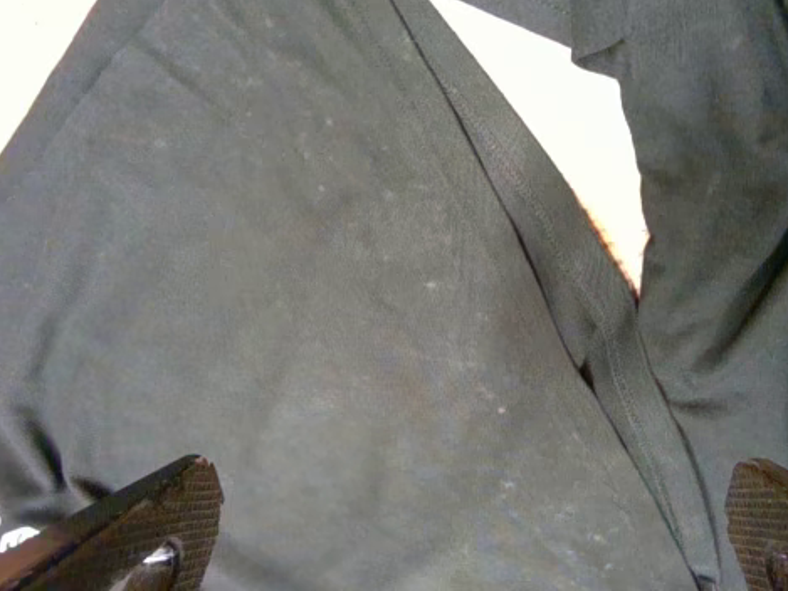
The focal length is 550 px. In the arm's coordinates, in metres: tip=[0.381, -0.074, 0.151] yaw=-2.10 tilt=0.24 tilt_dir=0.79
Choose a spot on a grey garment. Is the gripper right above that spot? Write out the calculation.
Grey garment: pixel (281, 281)
Going straight down, the gripper lands at: (557, 240)
Gap right in the image ≈ -0.140 m
Gap up in the image ≈ -0.033 m
Image right, in the arm's axes = (cos(yaw), sin(yaw)) = (cos(-2.10), sin(-2.10)) = (-0.505, -0.863)
Image up, in the arm's axes = (-sin(yaw), cos(yaw)) = (0.863, -0.505)
Move = gap right × image right + gap up × image up = -0.140 × (-0.505, -0.863) + (-0.033) × (0.863, -0.505) = (0.042, 0.137) m
New position = tip + move = (0.381, -0.074) + (0.042, 0.137) = (0.423, 0.063) m
Distance to move = √(0.042² + 0.137²) = 0.143 m
Lined up (within 0.02 m)? 0.143 ≥ 0.02, so no
